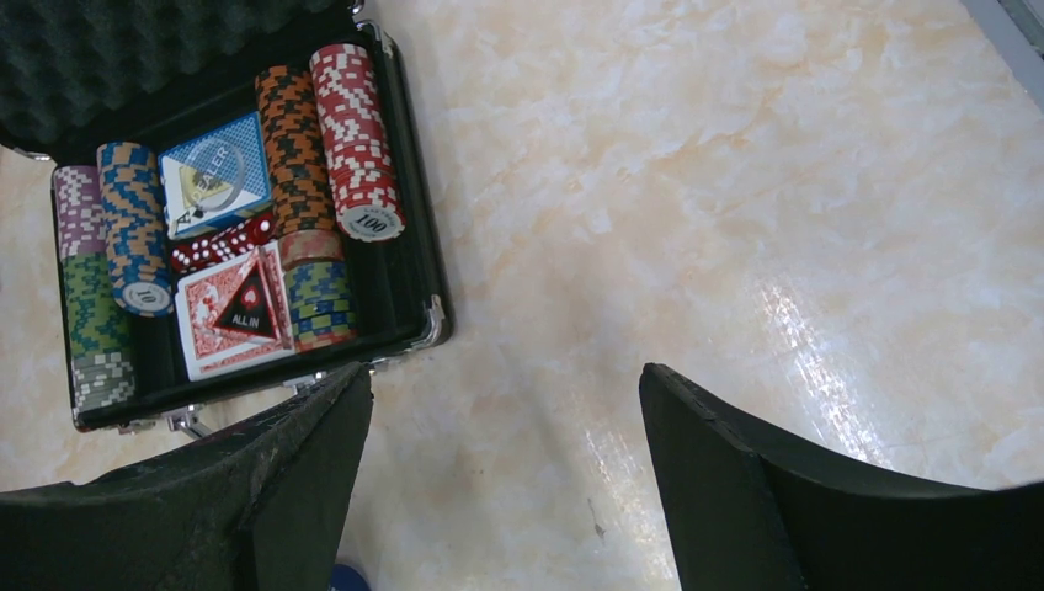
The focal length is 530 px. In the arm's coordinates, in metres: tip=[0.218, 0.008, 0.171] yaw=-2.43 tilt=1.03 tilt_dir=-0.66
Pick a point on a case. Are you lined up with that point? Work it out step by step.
Case: pixel (136, 70)
Going straight down, the gripper lands at: (605, 371)
Offset right in the image ≈ -0.298 m
Offset up in the image ≈ 0.198 m
Image right, in the arm's axes = (cos(yaw), sin(yaw)) = (cos(-2.43), sin(-2.43)) = (-0.757, -0.653)
Image up, in the arm's axes = (-sin(yaw), cos(yaw)) = (0.653, -0.757)
Move = offset right × image right + offset up × image up = -0.298 × (-0.757, -0.653) + 0.198 × (0.653, -0.757) = (0.355, 0.045) m
New position = tip + move = (0.218, 0.008) + (0.355, 0.045) = (0.573, 0.053) m
Length of the move = √(0.355² + 0.045²) = 0.358 m
Lined up (within 0.02 m)? 0.358 ≥ 0.02, so no
